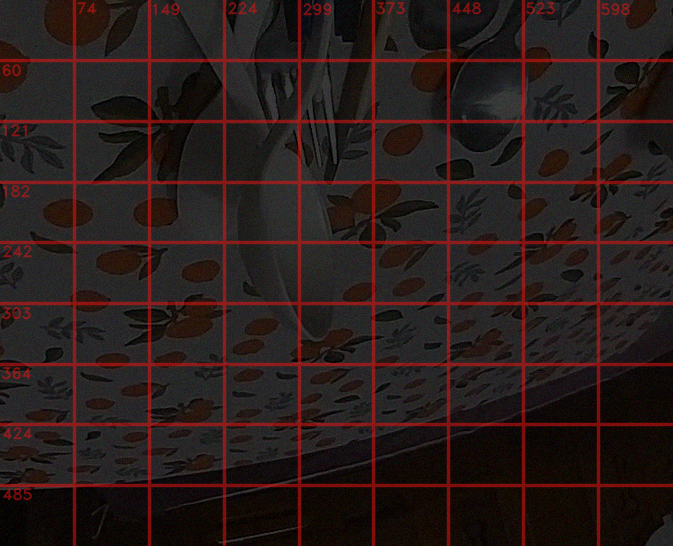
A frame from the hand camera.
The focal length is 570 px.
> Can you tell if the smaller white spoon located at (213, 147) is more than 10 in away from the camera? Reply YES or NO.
NO.
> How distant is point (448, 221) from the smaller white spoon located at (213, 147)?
It's about 6.1 in.
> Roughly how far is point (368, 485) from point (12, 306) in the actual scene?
Best guess: 42.2 in.
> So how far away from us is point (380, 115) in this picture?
Estimated at 9.1 in.
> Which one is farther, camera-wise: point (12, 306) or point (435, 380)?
Point (435, 380), it's more distant.
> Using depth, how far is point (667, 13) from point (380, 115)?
Straight line: 6.5 in.
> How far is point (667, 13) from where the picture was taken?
I'd estimate 9.2 in.
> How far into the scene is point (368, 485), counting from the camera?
Depth: 47.4 in.
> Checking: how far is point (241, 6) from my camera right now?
The depth is 6.4 in.
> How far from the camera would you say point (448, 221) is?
It's 12.4 in away.
